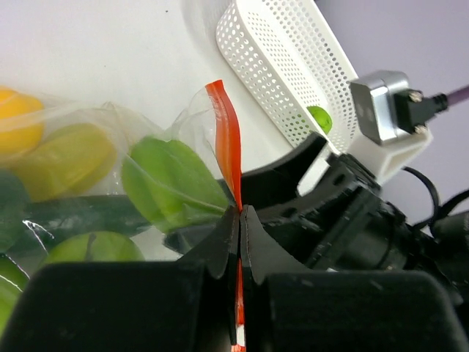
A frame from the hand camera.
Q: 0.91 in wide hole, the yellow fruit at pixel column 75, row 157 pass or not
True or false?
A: False.
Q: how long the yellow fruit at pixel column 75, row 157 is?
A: 3.5 in.
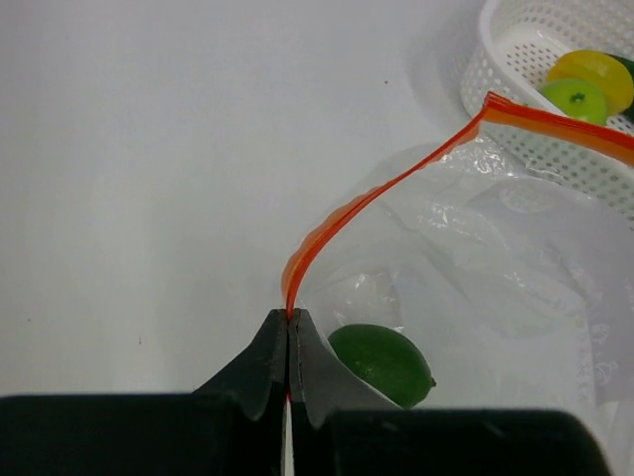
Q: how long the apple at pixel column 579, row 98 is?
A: 2.6 in.
